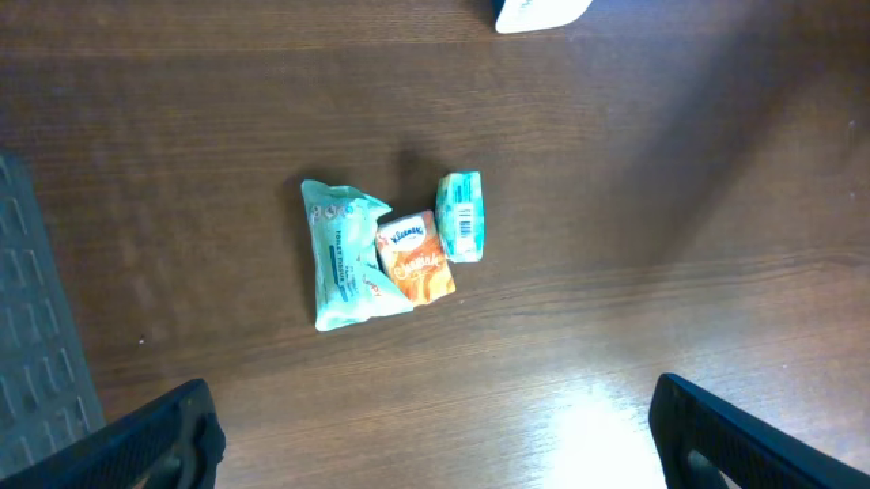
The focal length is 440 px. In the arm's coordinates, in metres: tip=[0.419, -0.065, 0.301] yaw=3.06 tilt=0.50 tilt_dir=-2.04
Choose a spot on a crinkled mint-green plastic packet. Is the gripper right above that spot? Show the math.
Crinkled mint-green plastic packet: at (360, 296)
Spot straight below the gripper: (369, 288)
Offset right in the image ≈ -0.006 m
Offset up in the image ≈ -0.007 m
Image right, in the arm's axes = (cos(yaw), sin(yaw)) = (cos(3.06), sin(3.06)) = (-0.997, 0.082)
Image up, in the arm's axes = (-sin(yaw), cos(yaw)) = (-0.082, -0.997)
Move = offset right × image right + offset up × image up = -0.006 × (-0.997, 0.082) + (-0.007) × (-0.082, -0.997) = (0.007, 0.006) m
New position = tip + move = (0.419, -0.065) + (0.007, 0.006) = (0.426, -0.059) m
Distance to move = √(0.007² + 0.006²) = 0.009 m
Lined up (within 0.02 m)? 0.009 < 0.02, so yes
